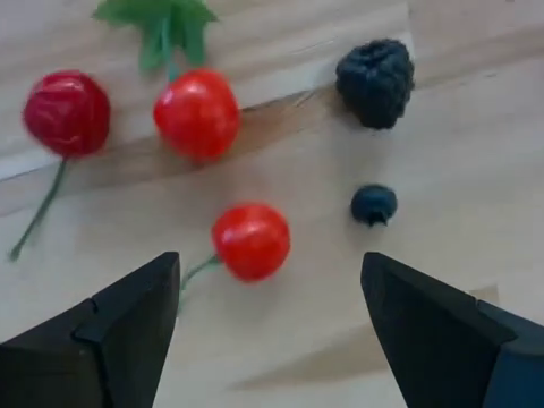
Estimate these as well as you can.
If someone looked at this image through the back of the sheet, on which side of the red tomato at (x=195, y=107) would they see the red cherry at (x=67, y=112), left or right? Right.
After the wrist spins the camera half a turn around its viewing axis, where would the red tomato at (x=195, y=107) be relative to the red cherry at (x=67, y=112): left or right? Left.
